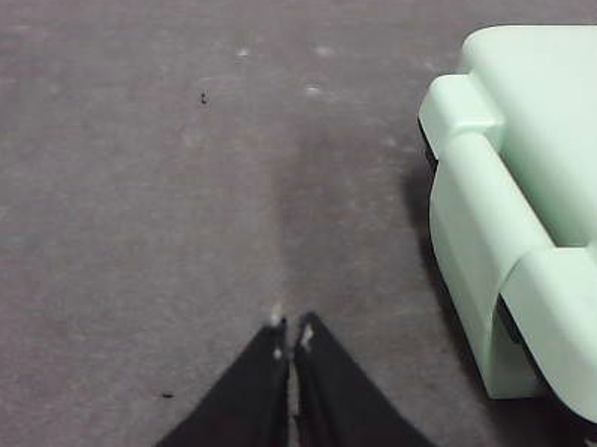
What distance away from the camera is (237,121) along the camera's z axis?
426mm

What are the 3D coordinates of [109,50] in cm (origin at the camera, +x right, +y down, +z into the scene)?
(-14.3, -13.2, 50.9)

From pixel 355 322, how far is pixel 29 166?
8.13 inches

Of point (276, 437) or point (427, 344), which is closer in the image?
point (276, 437)

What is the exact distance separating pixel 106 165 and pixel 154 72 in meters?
0.12

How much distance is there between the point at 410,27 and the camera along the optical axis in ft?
1.86

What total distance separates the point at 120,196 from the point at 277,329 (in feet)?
0.85

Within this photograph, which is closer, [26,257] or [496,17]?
[26,257]

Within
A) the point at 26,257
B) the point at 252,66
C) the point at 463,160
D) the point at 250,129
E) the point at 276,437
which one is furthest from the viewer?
the point at 252,66

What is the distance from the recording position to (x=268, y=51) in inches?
20.31

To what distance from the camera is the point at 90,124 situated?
0.42 metres

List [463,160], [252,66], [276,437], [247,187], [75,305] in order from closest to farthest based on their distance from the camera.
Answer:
[276,437], [463,160], [75,305], [247,187], [252,66]

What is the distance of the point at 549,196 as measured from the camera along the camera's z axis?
23.6 centimetres

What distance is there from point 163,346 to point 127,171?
0.13 metres

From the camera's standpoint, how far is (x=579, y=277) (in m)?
0.20

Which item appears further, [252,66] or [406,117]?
[252,66]

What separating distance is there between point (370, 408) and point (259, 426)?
14mm

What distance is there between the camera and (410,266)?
0.32 m

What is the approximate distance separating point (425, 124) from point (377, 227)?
0.06 meters

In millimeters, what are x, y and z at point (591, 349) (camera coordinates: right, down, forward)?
(76, 32, 179)

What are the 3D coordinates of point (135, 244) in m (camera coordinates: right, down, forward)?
(-0.078, 0.010, 0.325)

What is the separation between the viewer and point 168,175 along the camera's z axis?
14.72 inches

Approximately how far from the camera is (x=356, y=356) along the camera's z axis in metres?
0.28
